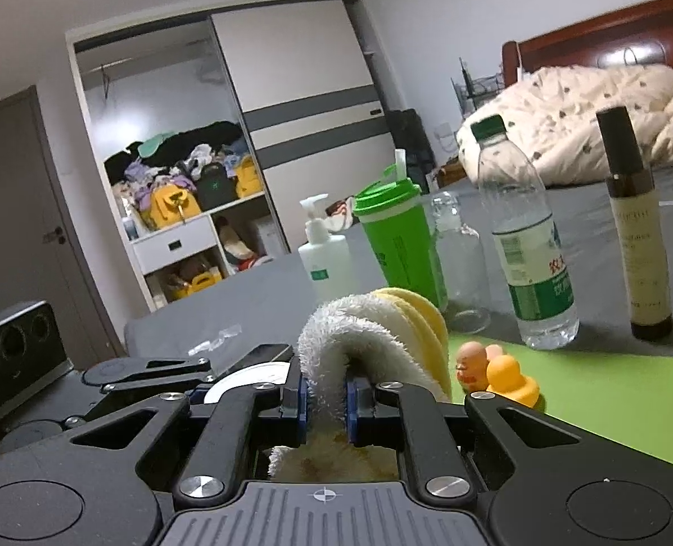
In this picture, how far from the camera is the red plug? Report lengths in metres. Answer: can't see any red plug
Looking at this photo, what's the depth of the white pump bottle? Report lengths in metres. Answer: roughly 0.51 metres
